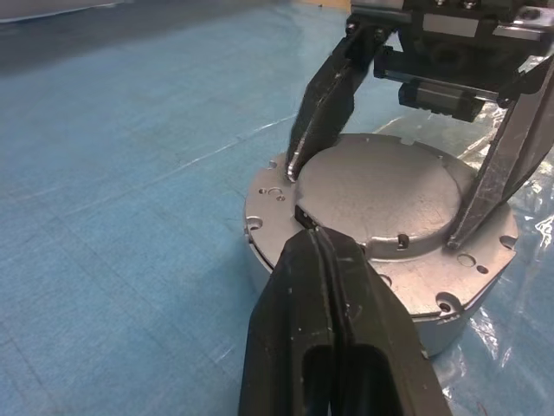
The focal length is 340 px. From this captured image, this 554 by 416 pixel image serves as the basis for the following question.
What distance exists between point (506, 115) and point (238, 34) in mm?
377

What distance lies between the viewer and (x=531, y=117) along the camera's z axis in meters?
0.106

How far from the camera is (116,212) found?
172 mm

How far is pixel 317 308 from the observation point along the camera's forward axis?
0.064m

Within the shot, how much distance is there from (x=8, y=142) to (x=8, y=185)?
5.5 centimetres

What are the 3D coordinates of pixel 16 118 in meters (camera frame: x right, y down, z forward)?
(-0.197, -0.070, 0.247)

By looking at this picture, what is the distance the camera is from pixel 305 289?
0.222 ft

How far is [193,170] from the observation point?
20.1 cm

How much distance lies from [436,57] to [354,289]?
12.3 cm

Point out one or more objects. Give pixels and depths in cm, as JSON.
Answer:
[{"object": "housing", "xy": [381, 261], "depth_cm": 10.5}]

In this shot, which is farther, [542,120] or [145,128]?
[145,128]

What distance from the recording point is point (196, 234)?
16.2cm

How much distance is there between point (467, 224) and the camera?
0.104 m

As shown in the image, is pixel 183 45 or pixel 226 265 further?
pixel 183 45

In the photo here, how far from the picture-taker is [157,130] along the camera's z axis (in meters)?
0.235

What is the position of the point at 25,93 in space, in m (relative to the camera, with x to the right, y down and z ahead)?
(-0.216, -0.101, 0.281)

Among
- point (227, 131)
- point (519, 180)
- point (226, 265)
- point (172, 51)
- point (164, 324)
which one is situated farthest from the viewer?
point (172, 51)
